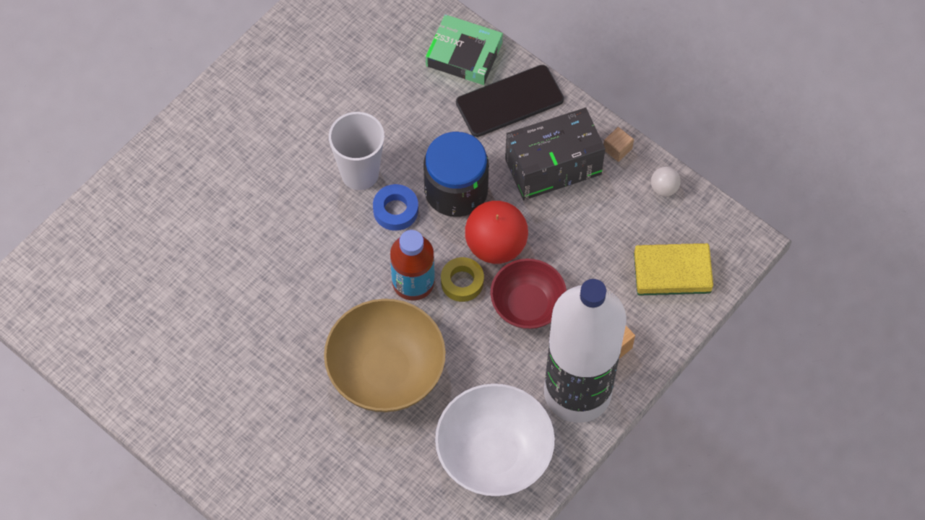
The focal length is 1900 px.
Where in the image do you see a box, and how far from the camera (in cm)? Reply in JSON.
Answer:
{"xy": [554, 153], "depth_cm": 253.7}

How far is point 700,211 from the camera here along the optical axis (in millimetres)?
2584

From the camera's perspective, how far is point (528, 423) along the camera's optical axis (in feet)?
7.976

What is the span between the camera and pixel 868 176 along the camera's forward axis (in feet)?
10.869

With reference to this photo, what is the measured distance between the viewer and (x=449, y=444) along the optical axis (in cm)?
241.6

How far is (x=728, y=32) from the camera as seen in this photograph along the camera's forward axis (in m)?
3.440

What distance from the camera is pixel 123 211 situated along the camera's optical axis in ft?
8.470

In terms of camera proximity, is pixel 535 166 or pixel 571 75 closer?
pixel 535 166

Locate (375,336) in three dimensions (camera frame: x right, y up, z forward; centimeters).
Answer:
(-11.4, -10.0, 249.5)

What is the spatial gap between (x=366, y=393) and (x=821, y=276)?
107.1 cm

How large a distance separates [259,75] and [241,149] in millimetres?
121

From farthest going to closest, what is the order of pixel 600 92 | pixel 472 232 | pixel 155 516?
pixel 600 92, pixel 155 516, pixel 472 232

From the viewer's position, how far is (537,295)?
252.5 cm

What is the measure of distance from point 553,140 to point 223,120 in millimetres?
465

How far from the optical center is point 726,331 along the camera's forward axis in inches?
125.35

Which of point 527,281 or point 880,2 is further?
point 880,2

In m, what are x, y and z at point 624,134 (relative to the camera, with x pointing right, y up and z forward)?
(0.221, 0.171, 2.602)

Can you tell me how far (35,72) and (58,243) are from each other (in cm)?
92.1
